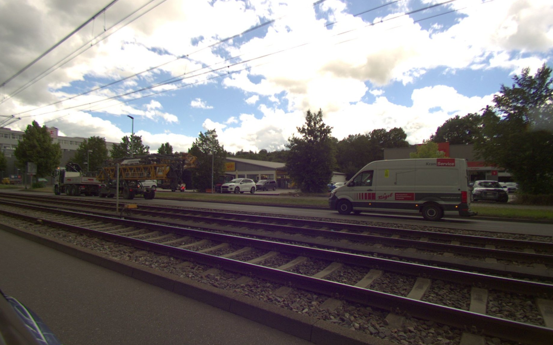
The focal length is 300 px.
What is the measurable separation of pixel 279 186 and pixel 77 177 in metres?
39.1

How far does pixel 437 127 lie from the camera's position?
7766 cm

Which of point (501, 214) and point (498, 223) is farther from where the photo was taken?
point (501, 214)

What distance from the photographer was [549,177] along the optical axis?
59.8 feet

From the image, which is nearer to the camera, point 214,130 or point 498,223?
point 498,223

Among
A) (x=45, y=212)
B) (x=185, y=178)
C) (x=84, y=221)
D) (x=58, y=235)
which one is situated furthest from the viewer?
(x=185, y=178)

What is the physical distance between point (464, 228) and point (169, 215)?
10.2 meters

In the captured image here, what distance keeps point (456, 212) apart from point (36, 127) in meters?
64.9

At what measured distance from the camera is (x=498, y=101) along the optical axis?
19957 millimetres

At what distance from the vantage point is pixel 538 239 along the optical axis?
6.96 m

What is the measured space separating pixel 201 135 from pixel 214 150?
2.45 metres

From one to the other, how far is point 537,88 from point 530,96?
1.41m

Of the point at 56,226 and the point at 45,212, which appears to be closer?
the point at 56,226

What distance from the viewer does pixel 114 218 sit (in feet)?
35.5

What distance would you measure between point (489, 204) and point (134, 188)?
24794 mm

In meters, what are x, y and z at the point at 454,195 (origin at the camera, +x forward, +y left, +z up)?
(11.52, -6.76, -0.84)

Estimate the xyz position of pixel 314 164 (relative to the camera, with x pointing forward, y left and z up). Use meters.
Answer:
(26.70, -3.39, 0.69)

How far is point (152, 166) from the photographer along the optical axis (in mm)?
23605

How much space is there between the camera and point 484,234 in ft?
24.8

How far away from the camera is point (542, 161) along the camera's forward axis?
1812 cm

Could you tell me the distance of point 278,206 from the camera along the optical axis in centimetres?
1951

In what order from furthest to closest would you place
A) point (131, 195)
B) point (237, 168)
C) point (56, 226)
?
point (237, 168)
point (131, 195)
point (56, 226)

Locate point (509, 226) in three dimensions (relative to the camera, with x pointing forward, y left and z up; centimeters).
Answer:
(1036, -795, -180)
